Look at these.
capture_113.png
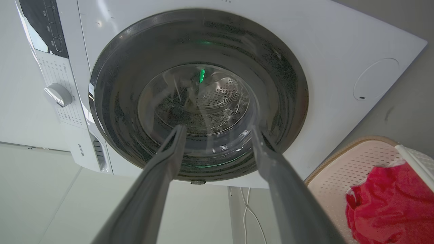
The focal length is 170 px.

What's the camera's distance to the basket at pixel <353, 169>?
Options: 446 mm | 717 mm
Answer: 446 mm
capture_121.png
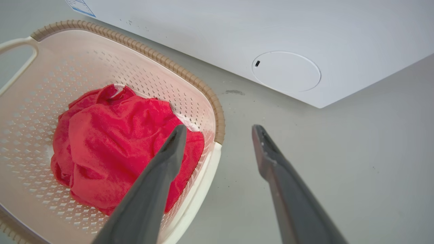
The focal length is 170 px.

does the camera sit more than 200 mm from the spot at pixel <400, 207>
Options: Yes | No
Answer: Yes
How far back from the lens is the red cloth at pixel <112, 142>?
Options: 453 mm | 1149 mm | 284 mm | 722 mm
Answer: 284 mm
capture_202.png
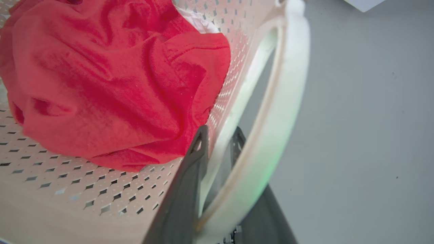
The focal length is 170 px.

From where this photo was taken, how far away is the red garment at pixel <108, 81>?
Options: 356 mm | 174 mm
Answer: 174 mm
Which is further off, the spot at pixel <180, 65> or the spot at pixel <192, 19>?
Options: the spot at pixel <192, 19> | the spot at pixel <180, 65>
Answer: the spot at pixel <192, 19>
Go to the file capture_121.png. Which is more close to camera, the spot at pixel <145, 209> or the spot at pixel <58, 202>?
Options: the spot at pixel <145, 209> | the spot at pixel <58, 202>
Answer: the spot at pixel <145, 209>
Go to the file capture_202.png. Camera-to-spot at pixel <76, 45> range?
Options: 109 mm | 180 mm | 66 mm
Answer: 180 mm
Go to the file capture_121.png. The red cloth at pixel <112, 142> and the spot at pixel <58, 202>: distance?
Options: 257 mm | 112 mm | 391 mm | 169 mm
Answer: 112 mm
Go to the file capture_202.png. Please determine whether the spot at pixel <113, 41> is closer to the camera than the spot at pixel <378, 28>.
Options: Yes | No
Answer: Yes
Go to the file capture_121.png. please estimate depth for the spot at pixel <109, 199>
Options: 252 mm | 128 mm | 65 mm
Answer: 252 mm
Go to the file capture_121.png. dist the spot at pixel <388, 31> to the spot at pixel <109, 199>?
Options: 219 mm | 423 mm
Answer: 423 mm
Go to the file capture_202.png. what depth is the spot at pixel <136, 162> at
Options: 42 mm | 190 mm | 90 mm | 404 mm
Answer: 190 mm
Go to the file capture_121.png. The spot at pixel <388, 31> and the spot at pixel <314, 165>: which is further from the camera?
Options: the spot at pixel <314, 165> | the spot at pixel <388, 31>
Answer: the spot at pixel <314, 165>
